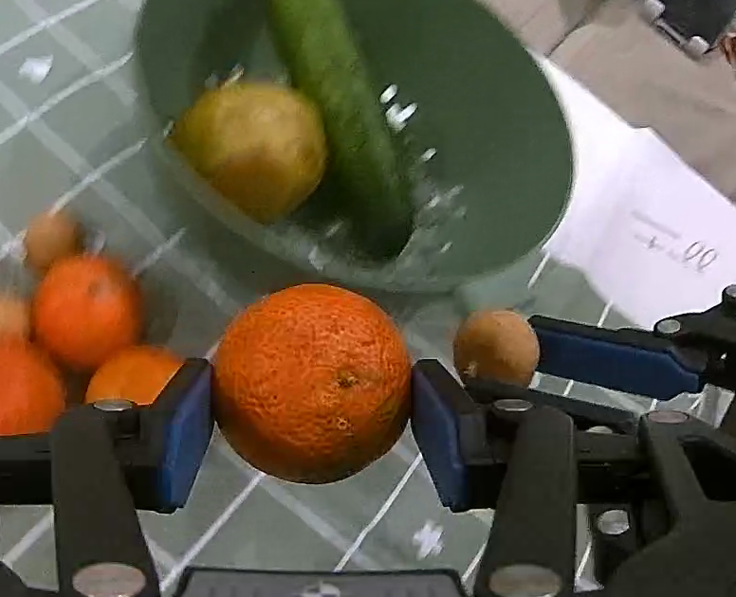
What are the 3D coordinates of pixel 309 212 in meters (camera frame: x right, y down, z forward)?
(-0.027, -0.040, 0.332)

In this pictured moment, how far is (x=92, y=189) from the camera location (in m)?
0.295

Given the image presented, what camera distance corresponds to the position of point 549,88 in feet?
1.041

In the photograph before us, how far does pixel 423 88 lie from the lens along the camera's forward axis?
0.365m

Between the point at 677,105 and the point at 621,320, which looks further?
the point at 677,105

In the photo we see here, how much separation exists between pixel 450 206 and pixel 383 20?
103 mm

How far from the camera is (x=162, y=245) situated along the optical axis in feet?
0.974

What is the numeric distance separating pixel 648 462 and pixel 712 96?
1.759 ft

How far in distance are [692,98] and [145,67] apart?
1.461ft

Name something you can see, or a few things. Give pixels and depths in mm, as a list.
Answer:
- cucumber [336, 88]: 301 mm
- yellow-green round fruit [255, 150]: 267 mm

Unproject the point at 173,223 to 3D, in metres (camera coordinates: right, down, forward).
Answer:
(-0.086, -0.032, 0.302)

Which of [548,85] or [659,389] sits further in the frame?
[548,85]

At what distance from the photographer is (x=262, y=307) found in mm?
150

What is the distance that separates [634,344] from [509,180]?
153 millimetres

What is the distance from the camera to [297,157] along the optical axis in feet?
0.899

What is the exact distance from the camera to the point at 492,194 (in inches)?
13.30

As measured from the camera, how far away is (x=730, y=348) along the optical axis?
0.587 ft

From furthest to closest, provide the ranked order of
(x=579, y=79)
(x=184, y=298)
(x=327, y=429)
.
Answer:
(x=579, y=79) → (x=184, y=298) → (x=327, y=429)
